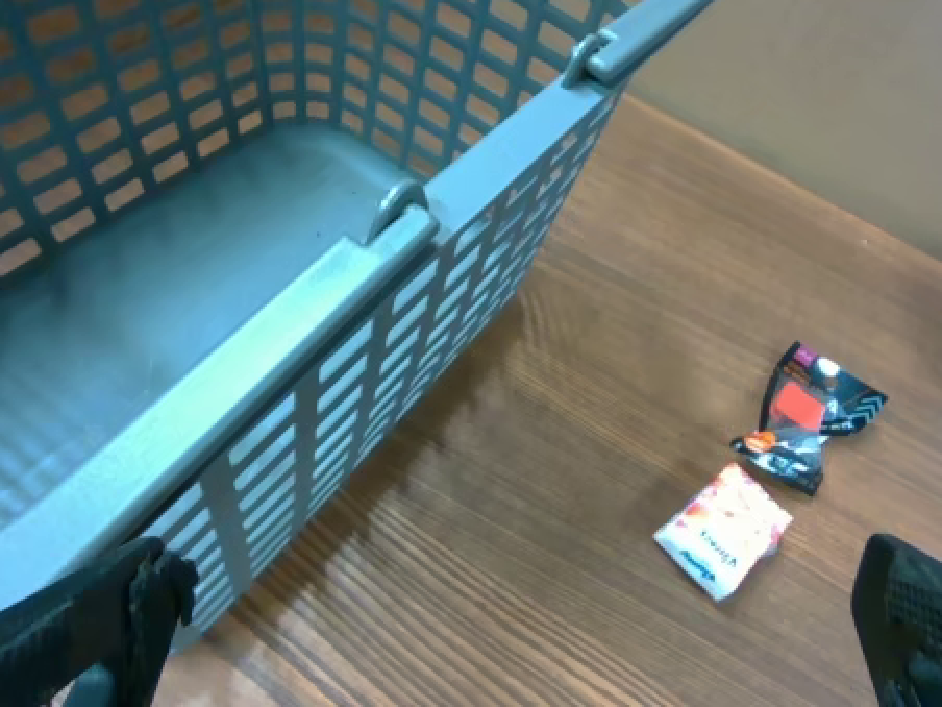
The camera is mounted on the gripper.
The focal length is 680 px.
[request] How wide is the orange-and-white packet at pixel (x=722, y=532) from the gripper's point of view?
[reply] around 51 millimetres
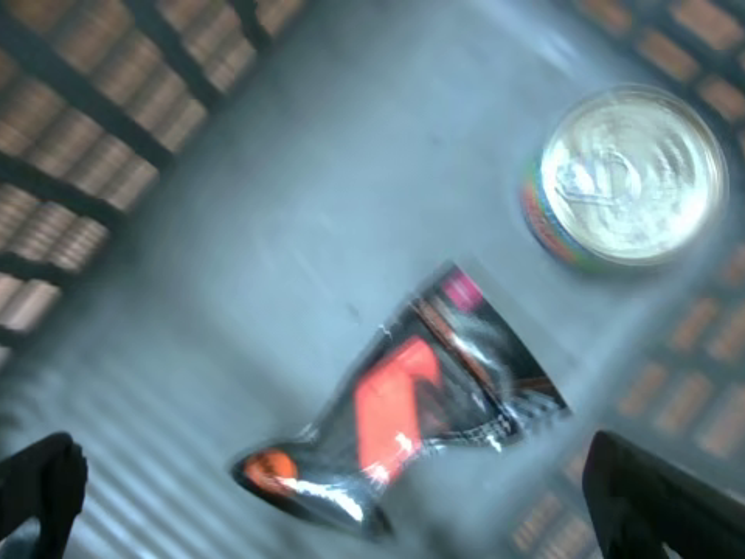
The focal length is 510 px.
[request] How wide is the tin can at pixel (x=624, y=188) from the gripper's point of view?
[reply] around 95 millimetres
